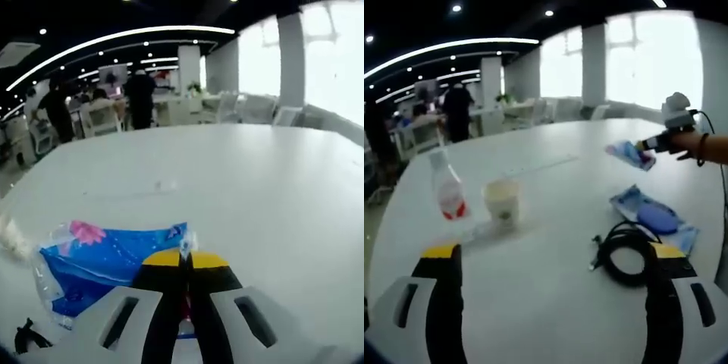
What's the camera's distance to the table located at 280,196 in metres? In this image, the depth of the table located at 280,196 is roughly 0.314 m.
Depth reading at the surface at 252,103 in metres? Relative to the camera, the surface at 252,103 sits at a depth of 1.799 m.
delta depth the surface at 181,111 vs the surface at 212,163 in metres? Taking the surface at 212,163 as the reference, the surface at 181,111 is farther away by 2.279 m.
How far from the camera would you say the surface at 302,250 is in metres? The distance between the camera and the surface at 302,250 comes out to 0.195 m.
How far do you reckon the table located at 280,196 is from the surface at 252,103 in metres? Measured point to point, the table located at 280,196 and the surface at 252,103 are 1.965 m apart.
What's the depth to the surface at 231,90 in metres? The estimated depth of the surface at 231,90 from the camera is 3.923 m.
